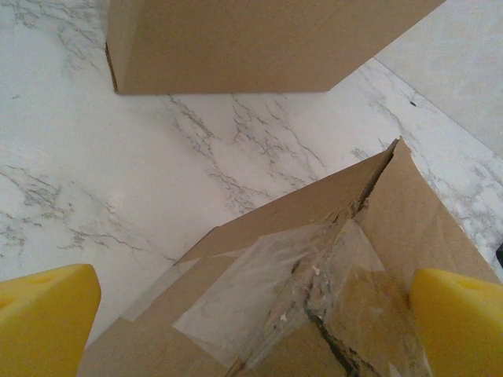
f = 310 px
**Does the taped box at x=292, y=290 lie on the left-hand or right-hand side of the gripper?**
Right.

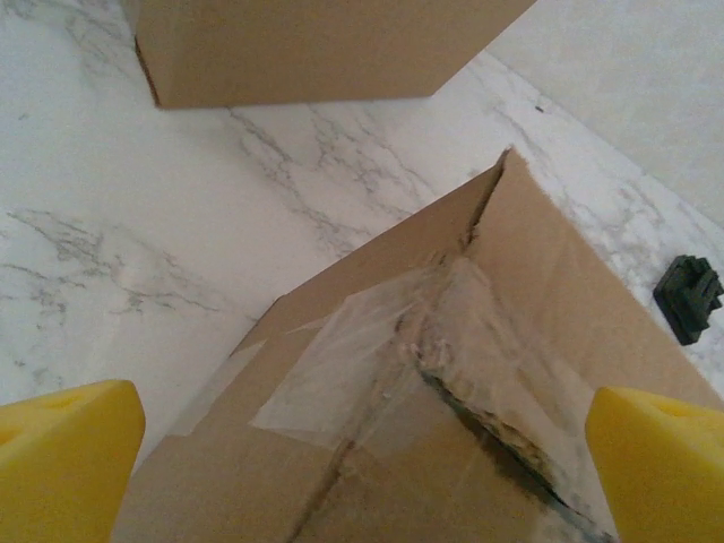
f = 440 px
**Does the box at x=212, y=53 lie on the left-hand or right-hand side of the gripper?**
Left.

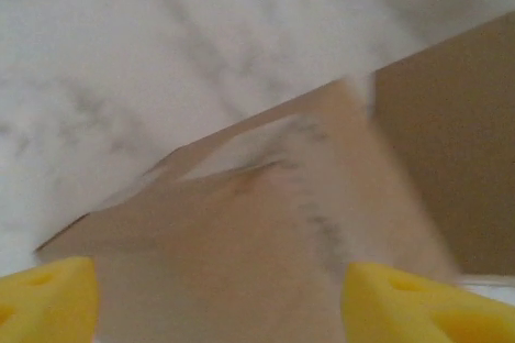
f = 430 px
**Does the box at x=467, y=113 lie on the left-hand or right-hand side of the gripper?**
Right.

